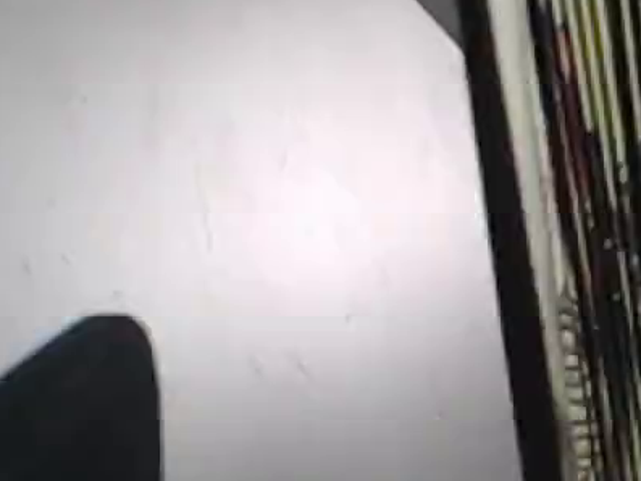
### Need the camera-distance difference: the point at (314, 451) minus the point at (75, 475).
30 cm

### Find the depth of the point at (181, 468).
34 cm

### Checking: how far is the point at (385, 250) from my camera right now?
51 cm

### how much behind the point at (288, 231) is the point at (504, 476)
13 cm

